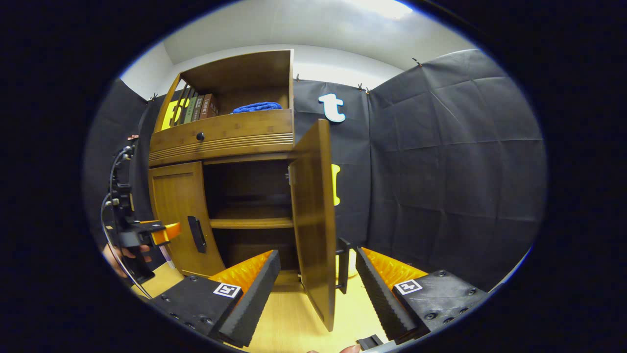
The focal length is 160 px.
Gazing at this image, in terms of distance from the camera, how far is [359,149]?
42.98 inches

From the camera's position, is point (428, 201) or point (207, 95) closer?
point (207, 95)

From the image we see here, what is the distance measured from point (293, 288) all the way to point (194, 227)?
0.472 metres

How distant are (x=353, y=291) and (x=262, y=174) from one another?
0.737 meters

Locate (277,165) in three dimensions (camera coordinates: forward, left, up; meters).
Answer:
(0.767, 0.188, 0.081)

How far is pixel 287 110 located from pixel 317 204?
35.9cm

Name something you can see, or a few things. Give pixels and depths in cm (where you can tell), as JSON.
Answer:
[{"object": "pale wooden table", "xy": [294, 313]}, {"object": "blue cloth", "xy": [256, 106], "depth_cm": 47.2}]

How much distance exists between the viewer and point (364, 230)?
112.9 cm

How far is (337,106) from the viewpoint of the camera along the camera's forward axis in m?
1.047

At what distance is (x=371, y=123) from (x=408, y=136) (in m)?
0.390

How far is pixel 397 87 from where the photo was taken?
0.791 m

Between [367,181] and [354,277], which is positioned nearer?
[354,277]

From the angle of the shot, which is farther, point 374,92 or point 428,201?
point 374,92

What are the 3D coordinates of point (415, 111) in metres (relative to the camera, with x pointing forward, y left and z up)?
(0.708, -0.597, 0.466)

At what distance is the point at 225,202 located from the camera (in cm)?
70.1

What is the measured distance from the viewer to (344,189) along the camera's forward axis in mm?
1073

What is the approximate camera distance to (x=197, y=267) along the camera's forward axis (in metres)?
0.360

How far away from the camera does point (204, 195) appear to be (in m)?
0.372
